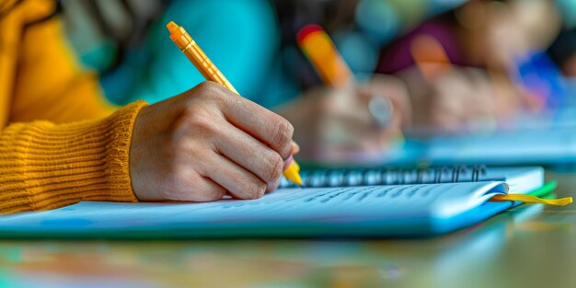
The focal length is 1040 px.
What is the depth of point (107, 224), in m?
0.53
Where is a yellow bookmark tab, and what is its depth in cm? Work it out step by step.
Location: (532, 200)
Opposite edges: (490, 198), (571, 201)
Span in the image = √((571 − 490)² + (201 − 198)²) = 81 px
Real span ≈ 4.3 cm
Depth = focal length × real span / span in the image = 1040 × 4.3 / 81 = 55.2 cm
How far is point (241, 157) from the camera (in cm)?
60.8
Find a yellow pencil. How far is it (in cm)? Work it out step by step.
Location: (215, 76)
Opposite edges: (169, 23), (300, 185)
Span in the image = √((300 − 169)² + (185 − 23)²) = 208 px
Real span ≈ 13.0 cm
Depth = focal length × real span / span in the image = 1040 × 13.0 / 208 = 65.0 cm
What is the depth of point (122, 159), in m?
0.62
